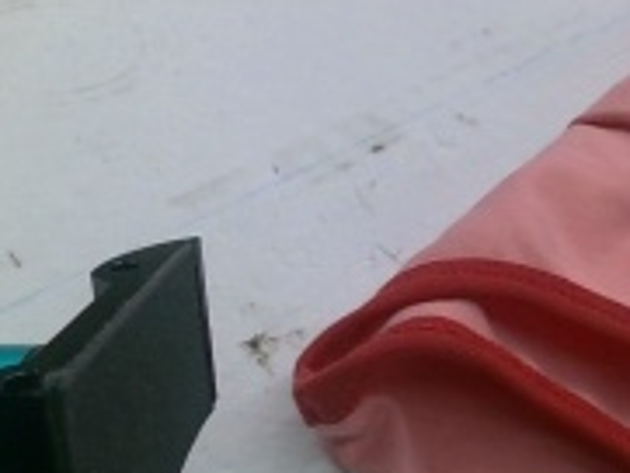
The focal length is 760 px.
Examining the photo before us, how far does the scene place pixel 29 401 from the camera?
0.226 feet

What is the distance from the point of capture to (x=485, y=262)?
0.483 feet

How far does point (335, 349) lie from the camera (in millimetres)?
148

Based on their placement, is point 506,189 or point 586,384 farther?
point 506,189

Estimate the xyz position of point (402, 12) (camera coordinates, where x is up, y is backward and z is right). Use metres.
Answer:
(0.082, -0.278, 0.032)

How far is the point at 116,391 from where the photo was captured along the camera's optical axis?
7.9 centimetres

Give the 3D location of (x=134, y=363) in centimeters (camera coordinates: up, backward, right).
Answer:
(-1.4, -8.3, -1.9)

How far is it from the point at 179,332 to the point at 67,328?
0.02 m

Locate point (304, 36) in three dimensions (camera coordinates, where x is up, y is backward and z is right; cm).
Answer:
(6.6, -25.8, -0.2)

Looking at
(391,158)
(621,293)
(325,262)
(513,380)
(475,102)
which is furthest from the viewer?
(475,102)

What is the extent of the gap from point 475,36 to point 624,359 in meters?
0.16

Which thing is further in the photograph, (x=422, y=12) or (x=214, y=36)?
(x=422, y=12)

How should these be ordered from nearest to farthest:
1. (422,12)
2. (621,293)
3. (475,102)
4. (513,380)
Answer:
1. (513,380)
2. (621,293)
3. (475,102)
4. (422,12)

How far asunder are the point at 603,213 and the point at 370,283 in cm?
5.8

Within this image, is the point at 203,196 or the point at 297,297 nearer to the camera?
the point at 297,297

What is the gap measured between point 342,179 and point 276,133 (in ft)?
0.08

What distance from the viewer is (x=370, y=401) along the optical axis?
0.464ft

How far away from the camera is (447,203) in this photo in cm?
20.0

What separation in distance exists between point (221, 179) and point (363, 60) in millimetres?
76

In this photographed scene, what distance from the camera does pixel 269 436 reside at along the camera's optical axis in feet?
0.48

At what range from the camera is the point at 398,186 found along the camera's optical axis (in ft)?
0.67

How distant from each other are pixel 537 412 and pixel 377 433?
3.1 centimetres

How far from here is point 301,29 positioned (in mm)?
261
